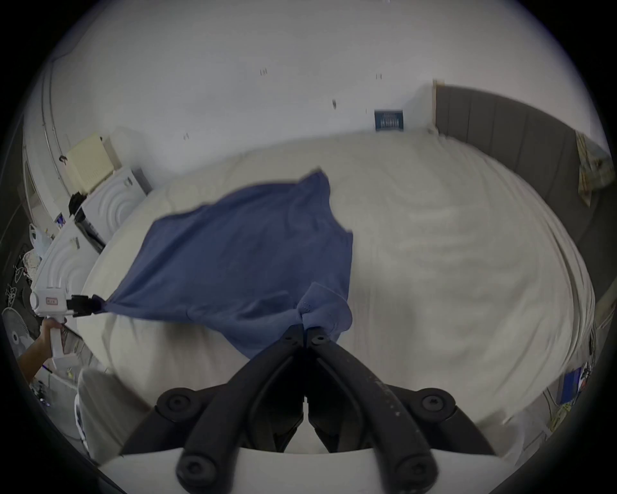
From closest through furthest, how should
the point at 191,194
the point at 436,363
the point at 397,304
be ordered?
the point at 436,363
the point at 397,304
the point at 191,194

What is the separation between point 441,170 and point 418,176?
9.7cm

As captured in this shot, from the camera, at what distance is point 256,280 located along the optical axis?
0.28m

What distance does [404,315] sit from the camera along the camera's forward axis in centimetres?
20.7

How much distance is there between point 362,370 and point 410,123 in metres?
1.24

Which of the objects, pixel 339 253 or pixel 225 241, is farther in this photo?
pixel 225 241

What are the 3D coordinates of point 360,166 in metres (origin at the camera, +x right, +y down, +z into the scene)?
(0.156, -0.244, 0.499)

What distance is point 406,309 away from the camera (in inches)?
8.34

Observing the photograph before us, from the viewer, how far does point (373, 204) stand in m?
0.36

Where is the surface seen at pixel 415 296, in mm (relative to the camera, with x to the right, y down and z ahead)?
(148, 67, 221)

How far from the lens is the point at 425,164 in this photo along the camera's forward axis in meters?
0.45

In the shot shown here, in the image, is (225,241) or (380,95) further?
(380,95)

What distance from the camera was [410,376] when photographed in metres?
0.15

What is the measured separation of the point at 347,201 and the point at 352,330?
273 mm

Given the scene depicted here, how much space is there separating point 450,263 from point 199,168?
1307 mm

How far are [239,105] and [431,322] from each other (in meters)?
1.24

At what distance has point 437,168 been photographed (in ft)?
1.37

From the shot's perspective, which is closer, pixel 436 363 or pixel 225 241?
pixel 436 363

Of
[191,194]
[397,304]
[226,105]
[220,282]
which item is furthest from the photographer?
[226,105]

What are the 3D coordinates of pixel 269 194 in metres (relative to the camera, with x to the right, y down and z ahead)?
(-0.098, -0.132, 0.435)

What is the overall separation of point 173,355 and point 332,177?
54.4 centimetres

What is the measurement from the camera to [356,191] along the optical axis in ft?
1.34

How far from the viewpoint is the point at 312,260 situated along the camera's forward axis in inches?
11.22
